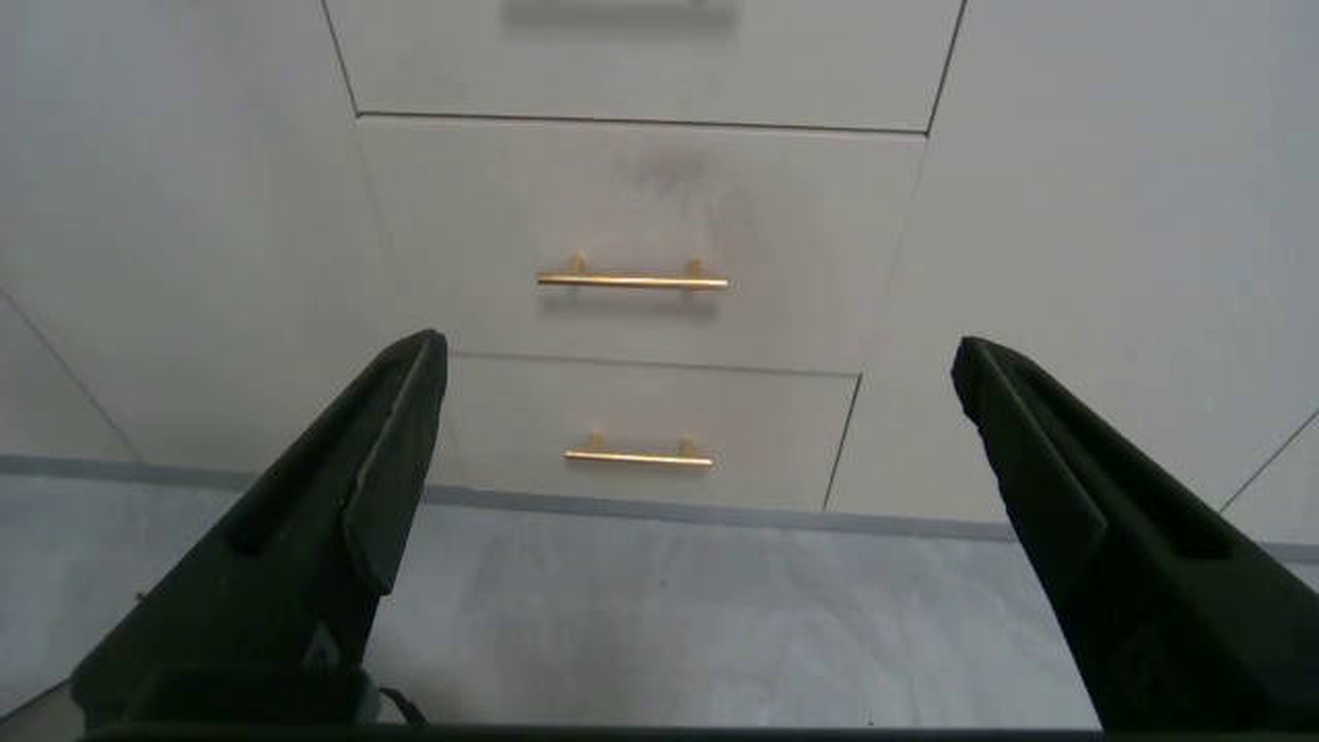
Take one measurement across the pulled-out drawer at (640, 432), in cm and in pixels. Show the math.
Actual size ~ 37.7 cm
Edges: (455, 422), (839, 444)
Size in pixels = sqrt((839 - 455)**2 + (444 - 422)**2) = 385 px
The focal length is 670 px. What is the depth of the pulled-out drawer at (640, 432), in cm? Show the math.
Distance = focal length * actual size / size in pixels = 670 * 37.7 / 385 = 65.6 cm
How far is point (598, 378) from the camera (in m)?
0.60
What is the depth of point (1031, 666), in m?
0.67
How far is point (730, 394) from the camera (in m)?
0.60
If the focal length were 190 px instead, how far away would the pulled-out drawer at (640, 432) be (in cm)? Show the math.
Distance = focal length * actual size / size in pixels = 190 * 37.7 / 385 = 18.6 cm
